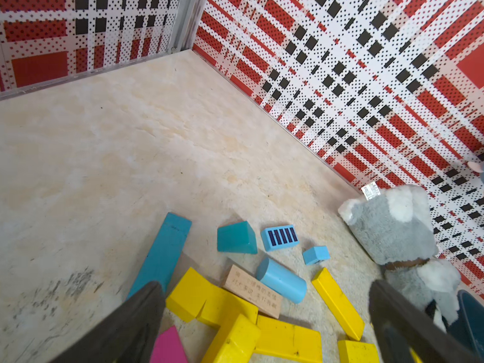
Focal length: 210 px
Are the gripper fingertips closer than 18 centimeters to the short yellow wooden block at pixel (338, 304)?
Nope

Are the gripper fingertips closer than 5 centimeters to the short yellow brick at pixel (186, 300)?
Nope

Are the gripper fingertips closer than 30 centimeters to the yellow bar at pixel (233, 345)?
Yep

